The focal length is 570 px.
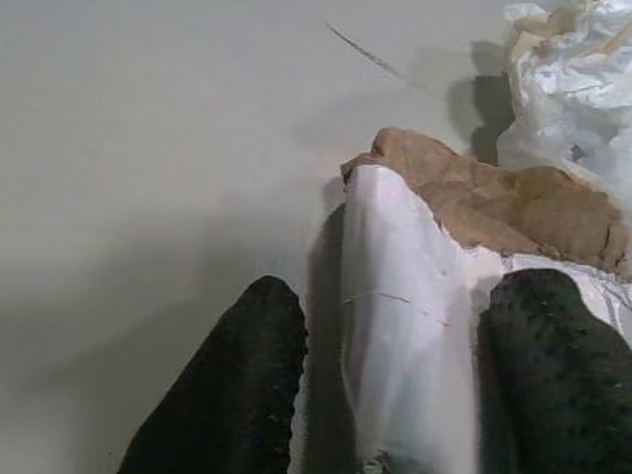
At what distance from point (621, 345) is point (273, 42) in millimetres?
123

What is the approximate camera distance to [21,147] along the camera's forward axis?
0.411 feet

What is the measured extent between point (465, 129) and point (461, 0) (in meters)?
0.06

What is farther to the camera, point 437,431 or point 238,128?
point 238,128

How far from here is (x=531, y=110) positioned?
0.13 m

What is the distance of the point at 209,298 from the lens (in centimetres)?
10.9

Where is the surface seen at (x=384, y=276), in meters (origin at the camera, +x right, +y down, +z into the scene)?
(0.011, 0.007, 0.094)

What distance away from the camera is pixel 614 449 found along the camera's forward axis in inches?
2.29

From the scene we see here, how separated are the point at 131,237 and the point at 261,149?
1.46 inches

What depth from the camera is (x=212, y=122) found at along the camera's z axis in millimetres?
138

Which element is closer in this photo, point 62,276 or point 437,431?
point 437,431

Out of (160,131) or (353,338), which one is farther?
(160,131)

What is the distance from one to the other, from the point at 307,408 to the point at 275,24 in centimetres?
11.4

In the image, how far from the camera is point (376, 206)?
10.5 cm

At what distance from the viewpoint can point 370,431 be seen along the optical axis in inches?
3.06

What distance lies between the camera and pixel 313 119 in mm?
144

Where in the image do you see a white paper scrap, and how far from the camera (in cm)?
(414, 342), 8.7 cm

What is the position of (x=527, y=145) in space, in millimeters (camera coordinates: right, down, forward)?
(48, -21, 129)
